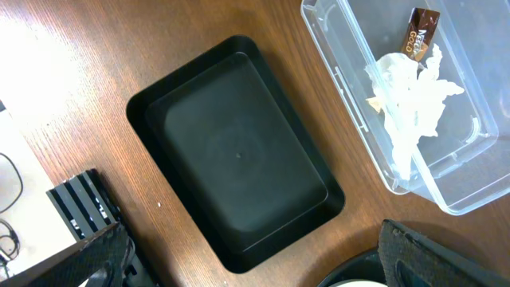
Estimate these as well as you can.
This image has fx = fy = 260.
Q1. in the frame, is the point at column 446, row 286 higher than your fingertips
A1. No.

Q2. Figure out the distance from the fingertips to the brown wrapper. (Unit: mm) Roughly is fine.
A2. About 406mm.

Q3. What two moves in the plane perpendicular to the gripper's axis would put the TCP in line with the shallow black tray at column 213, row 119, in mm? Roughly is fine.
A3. 59mm left, then 56mm down.

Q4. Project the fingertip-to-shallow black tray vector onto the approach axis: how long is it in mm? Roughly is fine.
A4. About 270mm.

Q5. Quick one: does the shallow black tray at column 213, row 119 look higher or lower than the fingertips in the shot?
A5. Higher.

